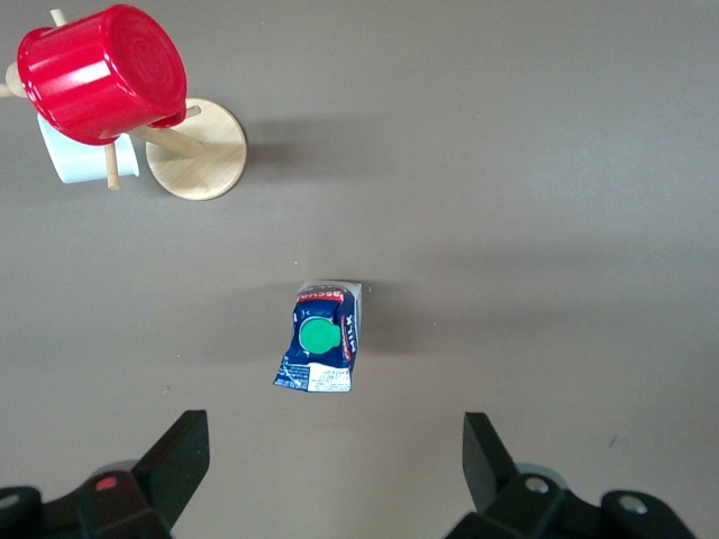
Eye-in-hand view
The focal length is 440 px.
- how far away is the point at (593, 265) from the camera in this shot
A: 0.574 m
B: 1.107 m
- A: 0.574 m
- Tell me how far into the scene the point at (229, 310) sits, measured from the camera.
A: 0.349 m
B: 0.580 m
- B: 0.580 m
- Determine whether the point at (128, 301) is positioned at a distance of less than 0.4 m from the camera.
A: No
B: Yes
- A: No
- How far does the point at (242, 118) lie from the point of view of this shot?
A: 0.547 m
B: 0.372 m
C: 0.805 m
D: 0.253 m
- A: 0.547 m
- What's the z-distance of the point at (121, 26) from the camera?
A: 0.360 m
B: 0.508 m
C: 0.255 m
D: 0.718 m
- C: 0.255 m
